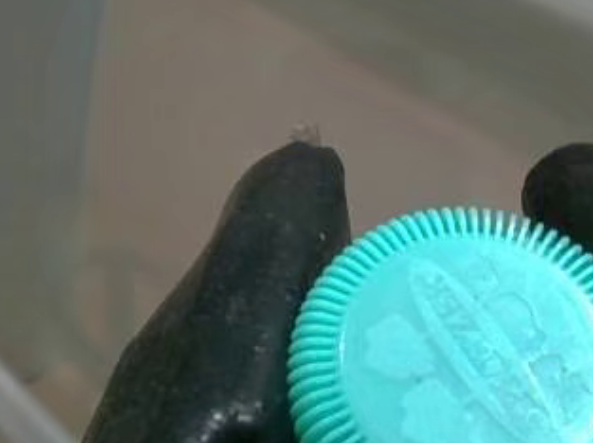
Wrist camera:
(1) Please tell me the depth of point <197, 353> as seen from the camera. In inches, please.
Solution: 2.5 inches.
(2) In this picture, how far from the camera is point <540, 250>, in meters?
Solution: 0.067 meters.
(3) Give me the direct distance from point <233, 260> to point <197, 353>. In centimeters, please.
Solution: 1.0 centimeters.
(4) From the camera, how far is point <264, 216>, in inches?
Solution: 3.0 inches.
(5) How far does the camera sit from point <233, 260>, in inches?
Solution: 2.8 inches.
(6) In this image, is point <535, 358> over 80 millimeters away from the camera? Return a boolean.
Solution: False
